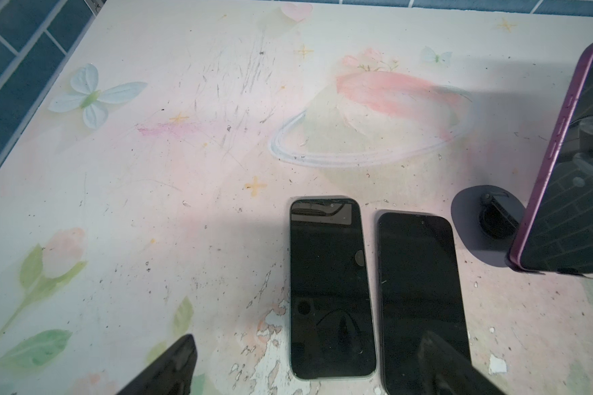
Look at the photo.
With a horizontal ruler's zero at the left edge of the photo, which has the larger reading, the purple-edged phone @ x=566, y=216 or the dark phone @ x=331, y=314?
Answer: The purple-edged phone.
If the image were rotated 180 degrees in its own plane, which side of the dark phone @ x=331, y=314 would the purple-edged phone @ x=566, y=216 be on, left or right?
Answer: Left.
